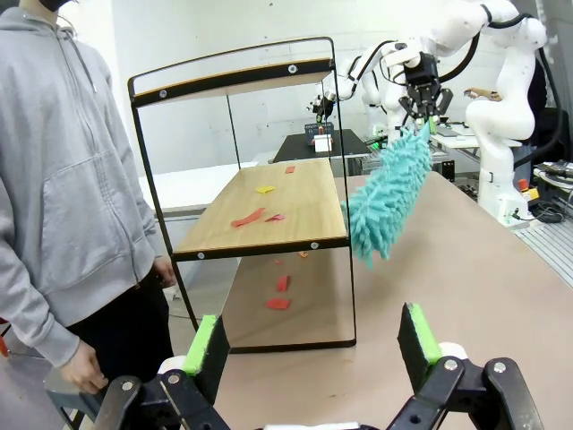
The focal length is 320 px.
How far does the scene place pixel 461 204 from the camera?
2.526 ft

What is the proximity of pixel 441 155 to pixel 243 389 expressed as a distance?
2007mm

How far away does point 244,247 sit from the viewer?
0.35m

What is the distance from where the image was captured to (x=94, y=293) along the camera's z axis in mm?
483

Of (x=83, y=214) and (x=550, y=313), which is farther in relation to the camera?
(x=83, y=214)

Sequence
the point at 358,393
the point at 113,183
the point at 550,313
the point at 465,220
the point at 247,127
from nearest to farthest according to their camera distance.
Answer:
the point at 358,393, the point at 550,313, the point at 113,183, the point at 465,220, the point at 247,127

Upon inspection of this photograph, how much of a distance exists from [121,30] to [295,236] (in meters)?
2.04

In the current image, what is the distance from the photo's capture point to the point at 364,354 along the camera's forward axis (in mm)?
381

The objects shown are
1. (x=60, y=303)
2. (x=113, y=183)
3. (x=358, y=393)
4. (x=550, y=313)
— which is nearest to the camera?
(x=358, y=393)

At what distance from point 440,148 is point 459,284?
188.9 cm

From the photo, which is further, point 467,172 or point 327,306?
point 467,172

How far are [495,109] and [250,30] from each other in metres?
3.06

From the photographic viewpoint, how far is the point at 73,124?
43.6 cm

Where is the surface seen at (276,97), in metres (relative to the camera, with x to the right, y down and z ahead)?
(-0.118, -1.344, 3.379)

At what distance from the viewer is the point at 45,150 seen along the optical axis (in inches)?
15.21

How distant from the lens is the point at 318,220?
38.5cm

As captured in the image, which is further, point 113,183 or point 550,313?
point 113,183

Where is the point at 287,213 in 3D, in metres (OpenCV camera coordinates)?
(0.001, -0.008, 0.420)

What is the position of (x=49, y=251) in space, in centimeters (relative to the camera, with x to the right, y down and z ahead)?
(-36.7, 4.8, 40.6)

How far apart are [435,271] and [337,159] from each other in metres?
1.49

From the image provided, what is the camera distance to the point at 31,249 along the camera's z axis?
0.38m

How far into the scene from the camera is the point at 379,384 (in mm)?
332

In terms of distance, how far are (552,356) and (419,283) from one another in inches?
10.06
